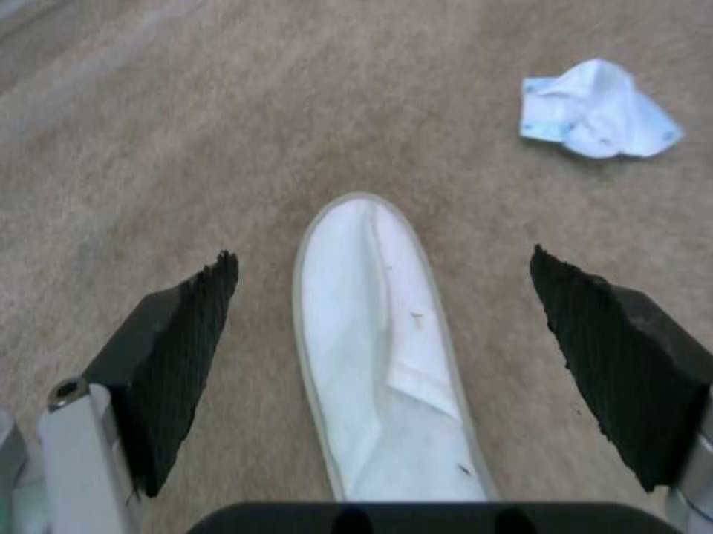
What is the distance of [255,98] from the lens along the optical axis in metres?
0.434

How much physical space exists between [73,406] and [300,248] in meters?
0.231

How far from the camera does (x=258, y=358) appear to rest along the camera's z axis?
0.905 ft

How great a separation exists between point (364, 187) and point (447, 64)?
6.95 inches

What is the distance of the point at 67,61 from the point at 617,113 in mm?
694

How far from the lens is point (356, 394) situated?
0.761 feet

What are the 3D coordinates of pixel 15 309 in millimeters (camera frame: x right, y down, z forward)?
(-305, 28, 320)

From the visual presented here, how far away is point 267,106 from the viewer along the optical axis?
0.424 meters

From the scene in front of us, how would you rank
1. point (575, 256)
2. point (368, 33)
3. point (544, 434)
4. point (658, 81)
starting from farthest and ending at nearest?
point (368, 33), point (658, 81), point (575, 256), point (544, 434)

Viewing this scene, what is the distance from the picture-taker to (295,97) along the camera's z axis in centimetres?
42.6

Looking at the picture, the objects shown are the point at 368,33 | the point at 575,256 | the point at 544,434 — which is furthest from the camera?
the point at 368,33

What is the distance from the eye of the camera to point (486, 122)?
1.226 feet

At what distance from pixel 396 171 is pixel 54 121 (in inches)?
17.14

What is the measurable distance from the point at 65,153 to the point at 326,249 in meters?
0.358

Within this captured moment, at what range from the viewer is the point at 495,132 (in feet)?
1.203

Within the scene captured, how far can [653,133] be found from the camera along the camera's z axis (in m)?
0.326

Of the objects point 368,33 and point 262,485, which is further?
point 368,33

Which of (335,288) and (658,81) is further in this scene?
(658,81)

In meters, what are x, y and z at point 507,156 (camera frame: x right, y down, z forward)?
(0.144, -0.081, 0.350)

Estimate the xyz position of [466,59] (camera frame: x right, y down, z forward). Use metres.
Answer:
(0.129, -0.187, 0.430)

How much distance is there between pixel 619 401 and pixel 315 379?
0.189m

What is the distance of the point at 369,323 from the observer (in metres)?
0.249

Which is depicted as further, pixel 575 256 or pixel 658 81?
pixel 658 81
